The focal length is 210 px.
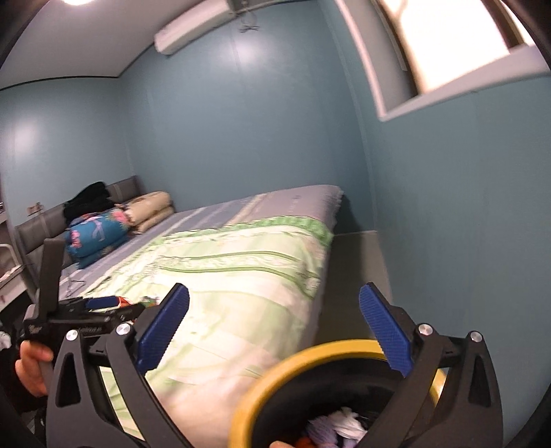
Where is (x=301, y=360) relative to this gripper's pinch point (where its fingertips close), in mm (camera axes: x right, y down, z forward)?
(35, 152, 118)

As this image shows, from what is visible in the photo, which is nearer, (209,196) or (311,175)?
(311,175)

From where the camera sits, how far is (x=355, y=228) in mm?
1725

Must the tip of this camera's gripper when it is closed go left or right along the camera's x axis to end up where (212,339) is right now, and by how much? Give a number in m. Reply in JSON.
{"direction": "left", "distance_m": 0.120}

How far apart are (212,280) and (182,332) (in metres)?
0.205

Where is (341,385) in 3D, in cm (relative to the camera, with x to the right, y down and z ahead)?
(10.2, 24.7, 24.2)

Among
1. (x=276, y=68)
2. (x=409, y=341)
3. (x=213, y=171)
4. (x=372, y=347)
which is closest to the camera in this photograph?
(x=409, y=341)

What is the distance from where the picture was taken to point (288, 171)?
5.655ft

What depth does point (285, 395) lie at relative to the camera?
0.229 m

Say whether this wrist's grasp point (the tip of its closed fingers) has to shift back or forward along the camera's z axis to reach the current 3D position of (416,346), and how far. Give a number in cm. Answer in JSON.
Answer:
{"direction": "back", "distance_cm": 6.8}

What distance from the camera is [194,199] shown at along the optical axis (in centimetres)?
214.9

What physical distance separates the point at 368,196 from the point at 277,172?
2.577 ft

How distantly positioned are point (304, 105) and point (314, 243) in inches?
49.08

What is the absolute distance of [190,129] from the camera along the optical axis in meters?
1.850

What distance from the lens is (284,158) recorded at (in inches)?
66.59

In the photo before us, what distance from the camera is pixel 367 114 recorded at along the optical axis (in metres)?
1.036

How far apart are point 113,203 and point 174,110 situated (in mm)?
1135

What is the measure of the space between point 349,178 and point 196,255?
1293 mm

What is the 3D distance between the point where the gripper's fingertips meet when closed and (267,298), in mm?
350

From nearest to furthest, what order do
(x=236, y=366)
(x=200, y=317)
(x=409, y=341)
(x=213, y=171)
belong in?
1. (x=409, y=341)
2. (x=236, y=366)
3. (x=200, y=317)
4. (x=213, y=171)

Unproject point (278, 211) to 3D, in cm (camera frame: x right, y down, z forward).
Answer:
(1.9, -6.8, 119.0)

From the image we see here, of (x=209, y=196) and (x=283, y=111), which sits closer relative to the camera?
(x=283, y=111)

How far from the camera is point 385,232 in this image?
45.79 inches

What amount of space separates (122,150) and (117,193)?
645 mm

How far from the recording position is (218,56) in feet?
4.833

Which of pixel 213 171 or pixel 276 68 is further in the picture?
pixel 213 171

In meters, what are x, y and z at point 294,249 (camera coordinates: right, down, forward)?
(0.062, 0.079, 0.654)
